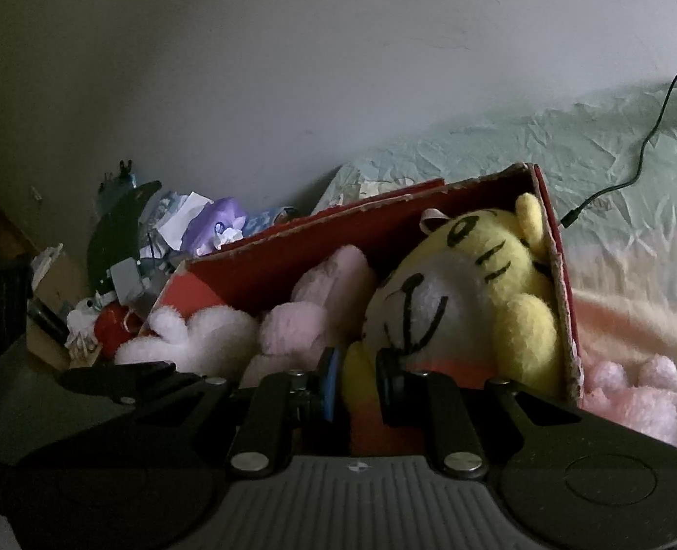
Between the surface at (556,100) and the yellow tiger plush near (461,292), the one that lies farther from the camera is the surface at (556,100).
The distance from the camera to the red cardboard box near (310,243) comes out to 24.2 cm.
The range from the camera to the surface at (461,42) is 40.0 cm.
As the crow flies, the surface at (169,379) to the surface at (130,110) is 77.2 cm.
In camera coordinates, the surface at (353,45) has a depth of 45.5 cm.
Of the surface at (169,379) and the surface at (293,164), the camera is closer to the surface at (169,379).
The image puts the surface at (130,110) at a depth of 67.4 cm.
